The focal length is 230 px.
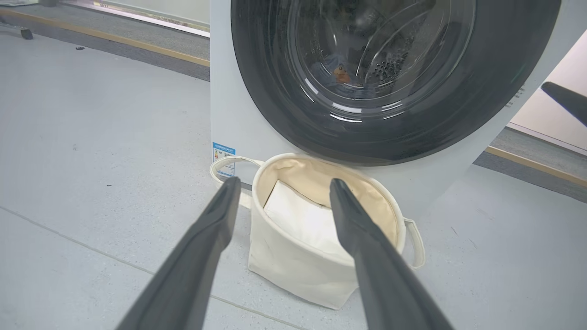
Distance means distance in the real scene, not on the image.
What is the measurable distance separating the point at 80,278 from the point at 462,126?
0.804 metres

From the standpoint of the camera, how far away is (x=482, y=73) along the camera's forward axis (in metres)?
0.344

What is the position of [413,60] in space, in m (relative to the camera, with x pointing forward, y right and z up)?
(0.424, 0.233, 0.190)

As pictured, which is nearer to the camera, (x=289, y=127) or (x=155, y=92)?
(x=289, y=127)

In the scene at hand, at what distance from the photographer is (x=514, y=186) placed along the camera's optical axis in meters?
0.994

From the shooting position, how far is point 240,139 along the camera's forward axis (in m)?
0.584

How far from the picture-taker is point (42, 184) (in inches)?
23.55

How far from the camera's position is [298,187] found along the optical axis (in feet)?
1.944

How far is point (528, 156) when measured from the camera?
1055 mm

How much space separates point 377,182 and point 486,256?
1.684ft

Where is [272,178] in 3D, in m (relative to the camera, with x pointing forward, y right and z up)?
(0.549, -0.046, -0.045)

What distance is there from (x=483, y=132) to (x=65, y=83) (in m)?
1.531

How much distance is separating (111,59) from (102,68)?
0.140m

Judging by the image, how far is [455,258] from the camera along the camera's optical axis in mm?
653

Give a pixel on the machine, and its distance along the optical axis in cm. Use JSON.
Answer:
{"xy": [220, 91], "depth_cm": 51.0}

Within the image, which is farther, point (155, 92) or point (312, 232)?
point (155, 92)

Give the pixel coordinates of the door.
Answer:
[380,59]

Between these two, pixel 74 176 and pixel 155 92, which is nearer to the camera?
pixel 74 176

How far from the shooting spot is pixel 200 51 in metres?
1.259
